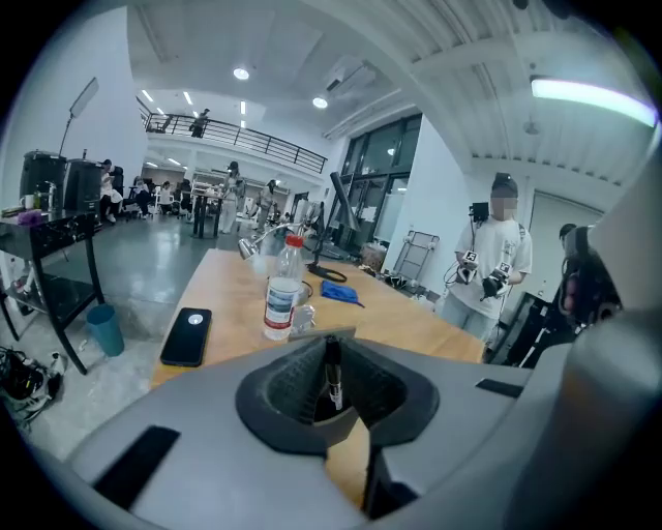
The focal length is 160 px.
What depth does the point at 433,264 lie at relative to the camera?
2524 millimetres

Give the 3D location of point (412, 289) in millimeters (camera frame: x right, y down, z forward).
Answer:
(1440, 450, 2581)

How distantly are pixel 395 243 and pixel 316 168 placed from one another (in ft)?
14.730

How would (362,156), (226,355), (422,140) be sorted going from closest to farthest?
(226,355)
(422,140)
(362,156)

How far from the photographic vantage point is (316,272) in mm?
792

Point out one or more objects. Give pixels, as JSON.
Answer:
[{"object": "slim black pen", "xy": [334, 378]}]

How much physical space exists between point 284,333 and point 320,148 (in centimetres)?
685.0

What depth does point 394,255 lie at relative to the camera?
322.5 cm

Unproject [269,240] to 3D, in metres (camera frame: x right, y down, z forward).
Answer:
(-1.481, -0.563, 3.566)

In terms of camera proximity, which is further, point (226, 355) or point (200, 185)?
point (200, 185)

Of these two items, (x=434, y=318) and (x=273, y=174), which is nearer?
(x=434, y=318)

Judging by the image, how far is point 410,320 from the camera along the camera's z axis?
579 mm

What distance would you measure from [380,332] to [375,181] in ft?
15.827

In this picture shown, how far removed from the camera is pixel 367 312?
0.559m

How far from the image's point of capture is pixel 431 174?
2.579 metres

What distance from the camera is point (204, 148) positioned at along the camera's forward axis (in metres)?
3.310

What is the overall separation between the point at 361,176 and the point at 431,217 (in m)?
2.952

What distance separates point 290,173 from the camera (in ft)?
16.898
